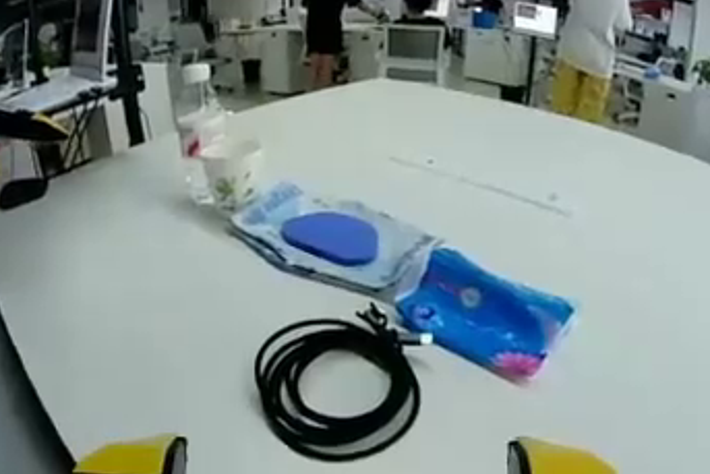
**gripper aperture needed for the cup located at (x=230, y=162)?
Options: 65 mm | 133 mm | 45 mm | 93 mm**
65 mm

